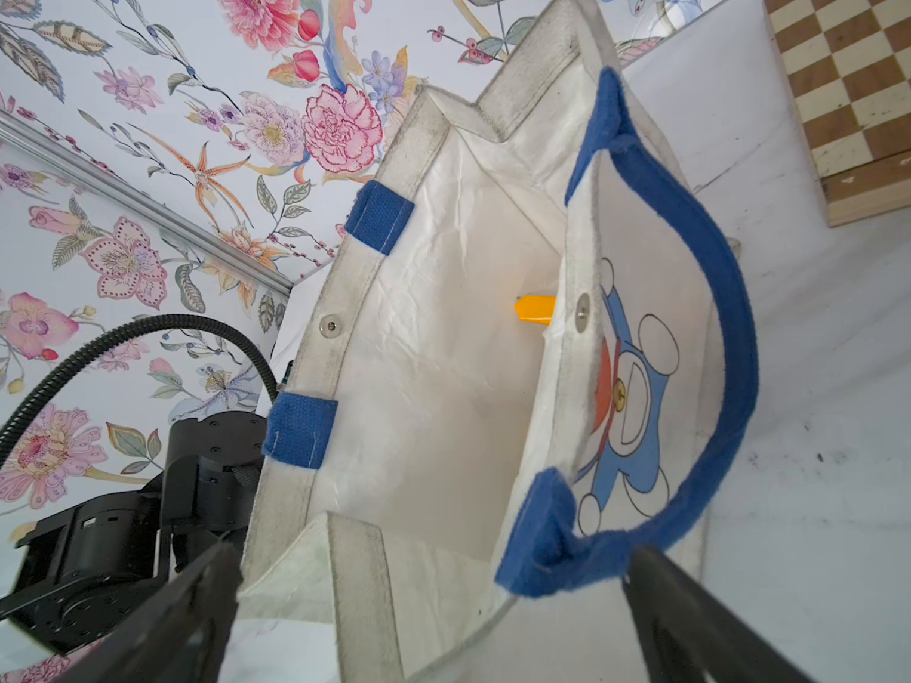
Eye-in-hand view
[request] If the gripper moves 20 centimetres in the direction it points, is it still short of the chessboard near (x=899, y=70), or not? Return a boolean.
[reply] true
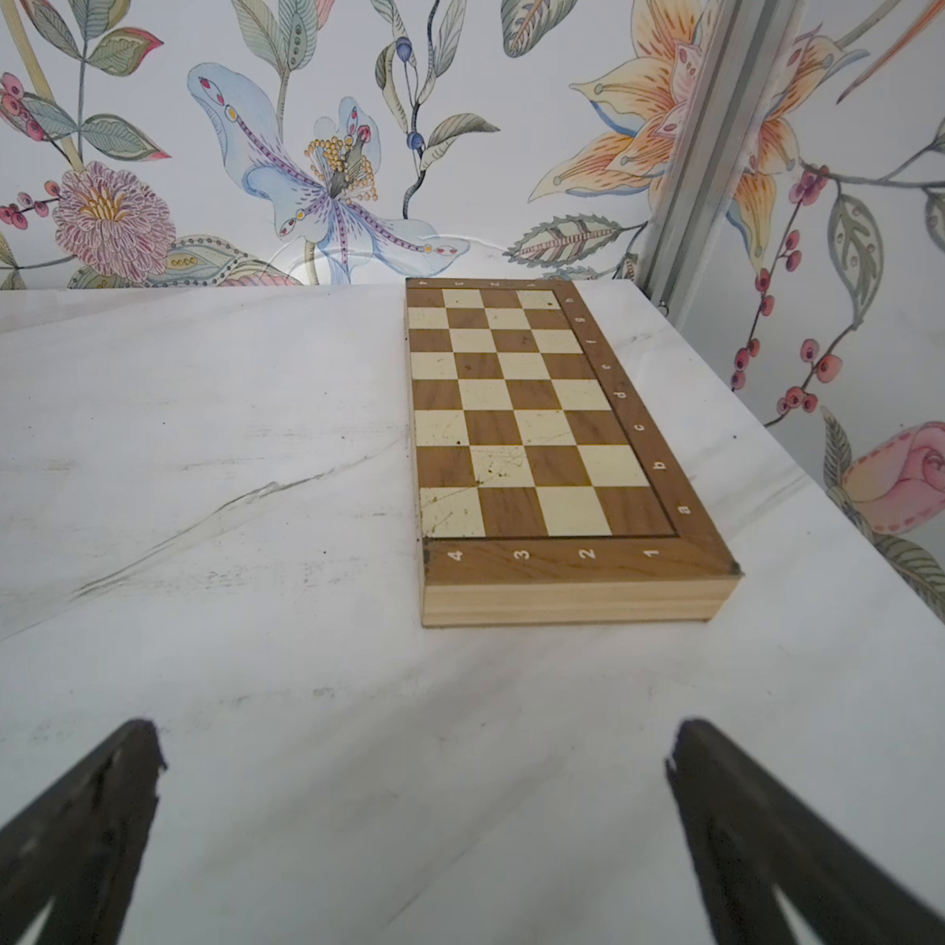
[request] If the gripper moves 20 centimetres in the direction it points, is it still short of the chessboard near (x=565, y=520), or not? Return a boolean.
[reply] false
